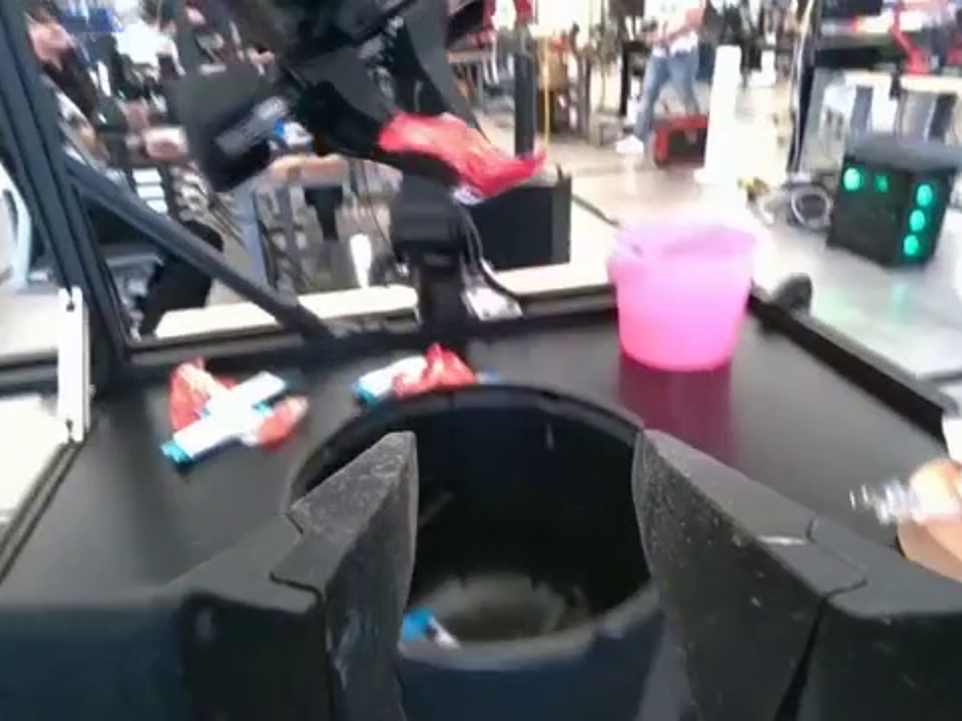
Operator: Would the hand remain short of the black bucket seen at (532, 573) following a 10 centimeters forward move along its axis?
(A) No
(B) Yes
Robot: B
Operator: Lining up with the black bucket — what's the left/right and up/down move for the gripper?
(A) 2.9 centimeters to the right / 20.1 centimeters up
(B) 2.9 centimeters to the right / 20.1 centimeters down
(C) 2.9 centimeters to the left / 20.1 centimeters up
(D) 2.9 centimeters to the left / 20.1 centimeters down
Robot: B
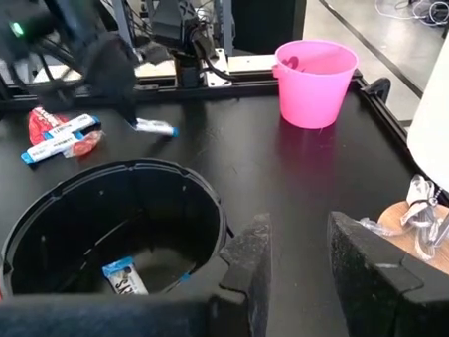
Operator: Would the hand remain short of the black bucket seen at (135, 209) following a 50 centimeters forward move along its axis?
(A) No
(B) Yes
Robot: A
